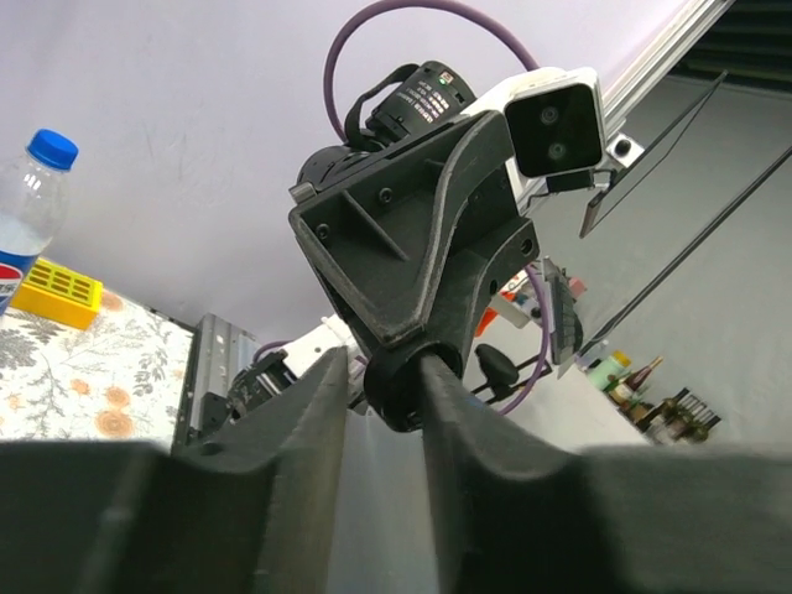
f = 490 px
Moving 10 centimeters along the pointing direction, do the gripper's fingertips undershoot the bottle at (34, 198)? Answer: yes
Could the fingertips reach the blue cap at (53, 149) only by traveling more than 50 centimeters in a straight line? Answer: no
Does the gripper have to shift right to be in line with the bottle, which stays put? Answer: no
